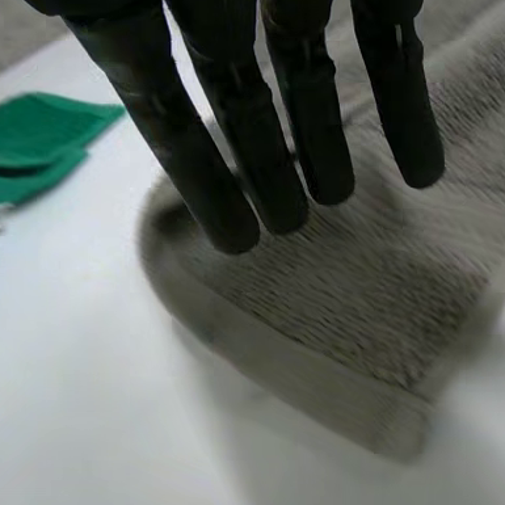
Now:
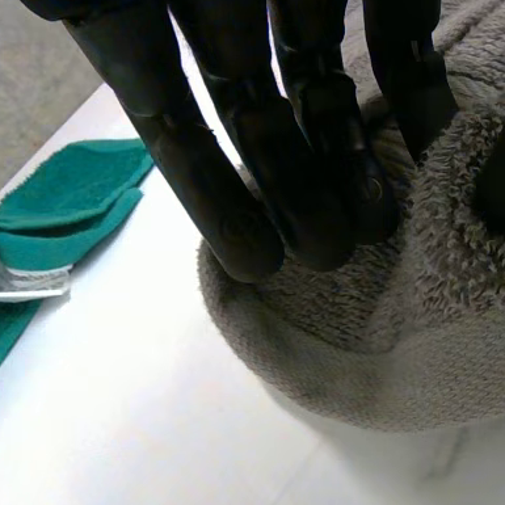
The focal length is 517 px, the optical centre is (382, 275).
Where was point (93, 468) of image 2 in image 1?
[6, 369]
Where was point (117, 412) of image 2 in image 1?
[33, 329]
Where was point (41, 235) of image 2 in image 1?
out of view
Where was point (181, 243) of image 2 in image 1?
[114, 205]
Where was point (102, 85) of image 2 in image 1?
[67, 36]
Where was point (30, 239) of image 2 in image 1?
out of view
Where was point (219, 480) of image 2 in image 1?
[106, 385]
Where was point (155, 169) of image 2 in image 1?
[103, 136]
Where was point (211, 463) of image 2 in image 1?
[103, 373]
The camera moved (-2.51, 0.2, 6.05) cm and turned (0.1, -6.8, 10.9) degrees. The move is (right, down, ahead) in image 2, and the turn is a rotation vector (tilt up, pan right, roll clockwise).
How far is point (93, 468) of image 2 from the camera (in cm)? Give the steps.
In image 1: (6, 369)
Lens distortion: too large to triangulate
Estimated depth ~ 16.7 cm
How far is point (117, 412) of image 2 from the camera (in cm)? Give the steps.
In image 1: (33, 329)
Lens distortion: small
With the camera's turn undone = (33, 329) rotated by (-0.1, 6.8, -10.9) degrees = (131, 381)
Parallax in y = 381 - 412 = -31 px
Pixels from centre = 381 - 275 = 106 px
Depth = (focal length * move down - pixels from centre * move ahead) / parallax = (517 * 0.2 - 106 * 6.05) / (-31) = (103.4 - 641.3) / (-31) = -537.9 / (-31) = 17.4 cm
